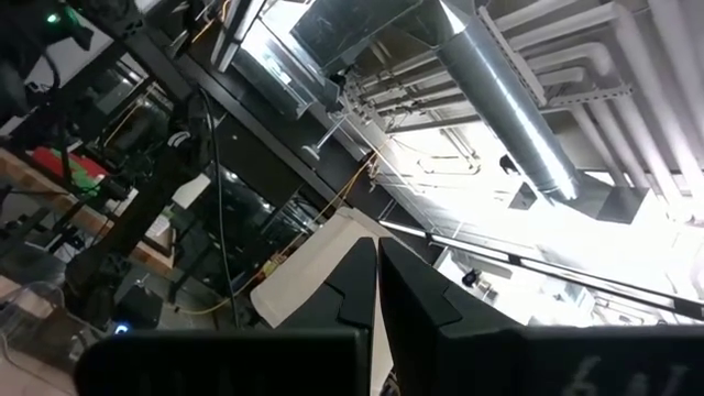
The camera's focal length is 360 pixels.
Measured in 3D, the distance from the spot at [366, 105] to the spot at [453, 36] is 242 centimeters.
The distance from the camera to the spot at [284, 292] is 53 centimeters.
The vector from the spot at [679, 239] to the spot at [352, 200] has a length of 372 centimeters.
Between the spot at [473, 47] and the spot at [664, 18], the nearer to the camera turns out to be the spot at [664, 18].
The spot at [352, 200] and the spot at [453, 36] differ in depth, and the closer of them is the spot at [453, 36].
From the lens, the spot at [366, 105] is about 441 centimeters away.
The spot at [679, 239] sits 242 centimeters from the camera.
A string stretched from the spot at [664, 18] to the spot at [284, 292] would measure 210 centimeters.
